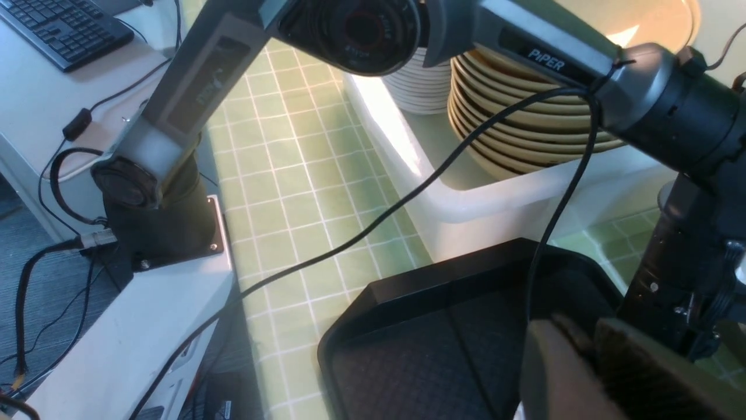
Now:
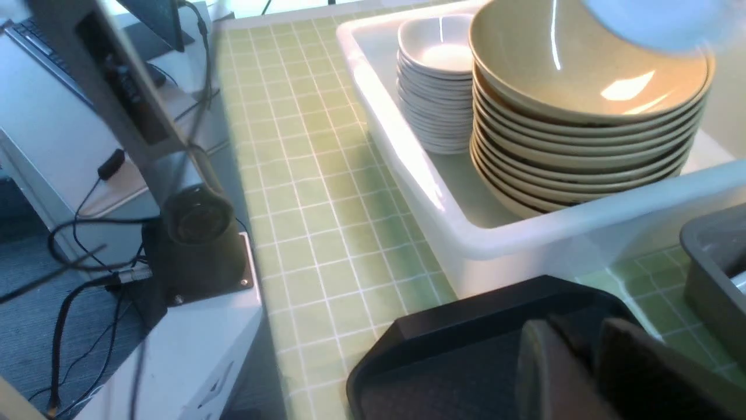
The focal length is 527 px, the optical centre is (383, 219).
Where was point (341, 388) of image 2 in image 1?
[313, 353]
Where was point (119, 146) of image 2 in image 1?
[84, 105]
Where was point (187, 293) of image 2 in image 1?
[154, 258]
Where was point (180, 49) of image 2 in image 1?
[149, 3]
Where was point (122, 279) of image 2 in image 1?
[85, 243]
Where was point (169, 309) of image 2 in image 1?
[135, 274]
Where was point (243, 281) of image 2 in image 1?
[213, 245]
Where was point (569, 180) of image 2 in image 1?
[548, 140]
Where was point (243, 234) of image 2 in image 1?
[213, 197]
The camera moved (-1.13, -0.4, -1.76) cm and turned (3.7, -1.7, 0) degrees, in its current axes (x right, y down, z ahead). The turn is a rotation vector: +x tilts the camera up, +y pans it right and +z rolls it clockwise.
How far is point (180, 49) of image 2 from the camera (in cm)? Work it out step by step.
Match in image 1: (149, 3)
Lens distortion: small
Without the rotation = (149, 3) rotated by (-3.7, 1.7, 0) degrees = (173, 44)
Disparity in x = 173 − 180 = -7 px, too small to triangulate
Depth ≈ 108.8 cm
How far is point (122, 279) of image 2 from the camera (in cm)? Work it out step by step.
Match in image 1: (85, 243)
Lens distortion: small
Without the rotation = (85, 243) rotated by (-3.7, 1.7, 0) degrees = (104, 277)
Disparity in x = 104 − 122 = -18 px
Pixels from centre = 104 − 383 = -279 px
Depth = (focal length × move right − pixels from centre × move ahead) ÷ disparity = (527 × (-1.13) − (-279) × (-1.76)) ÷ (-18) = (-595.51 − 491.04) ÷ (-18) = -1086.55 ÷ (-18) = 60.4 cm
